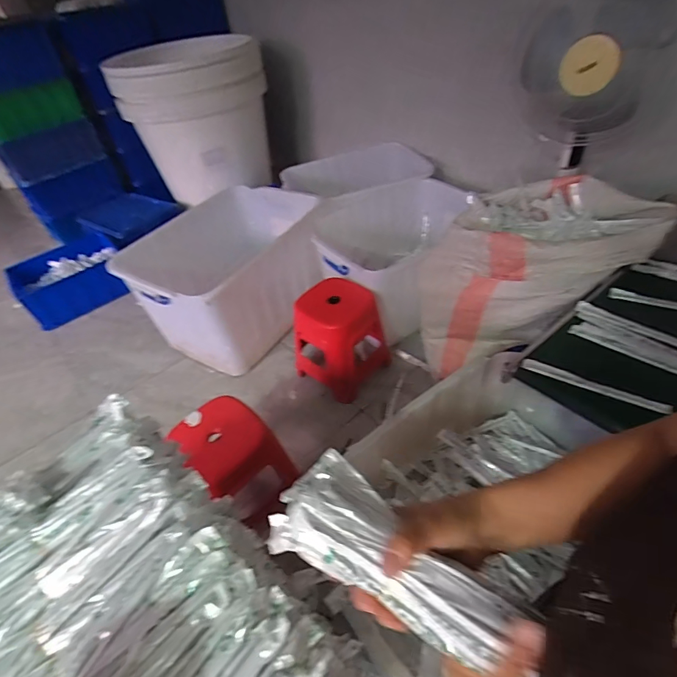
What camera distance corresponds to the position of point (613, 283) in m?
1.106

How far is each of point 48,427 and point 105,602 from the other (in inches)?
55.32

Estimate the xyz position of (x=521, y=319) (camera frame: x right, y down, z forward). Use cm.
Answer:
(52.8, -5.5, 116.3)

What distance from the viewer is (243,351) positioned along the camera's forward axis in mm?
1566

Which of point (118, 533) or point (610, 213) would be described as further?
point (610, 213)

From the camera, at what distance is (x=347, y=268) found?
144.4cm

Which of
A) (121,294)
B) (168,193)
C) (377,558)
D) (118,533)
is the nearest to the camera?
(377,558)

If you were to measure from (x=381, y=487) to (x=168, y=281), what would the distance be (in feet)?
3.866

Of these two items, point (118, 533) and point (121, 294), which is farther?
point (121, 294)

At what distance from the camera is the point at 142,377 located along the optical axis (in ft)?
5.616

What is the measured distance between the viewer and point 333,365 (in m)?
1.444

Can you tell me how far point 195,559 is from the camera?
17.29 inches

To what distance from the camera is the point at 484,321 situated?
47.98 inches

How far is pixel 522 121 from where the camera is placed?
1.192 meters

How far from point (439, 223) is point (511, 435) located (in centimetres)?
108.6

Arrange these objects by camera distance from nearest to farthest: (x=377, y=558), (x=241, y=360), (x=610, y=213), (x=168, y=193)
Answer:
(x=377, y=558) → (x=610, y=213) → (x=241, y=360) → (x=168, y=193)

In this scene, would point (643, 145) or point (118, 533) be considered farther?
point (643, 145)

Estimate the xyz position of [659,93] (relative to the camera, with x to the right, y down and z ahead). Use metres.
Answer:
(0.875, -0.669, 1.099)

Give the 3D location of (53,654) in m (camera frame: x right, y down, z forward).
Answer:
(-0.293, 0.325, 0.415)

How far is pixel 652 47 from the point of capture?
1.010m

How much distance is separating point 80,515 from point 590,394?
37.60 inches

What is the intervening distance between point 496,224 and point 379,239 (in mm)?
743

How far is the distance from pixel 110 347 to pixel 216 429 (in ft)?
3.254
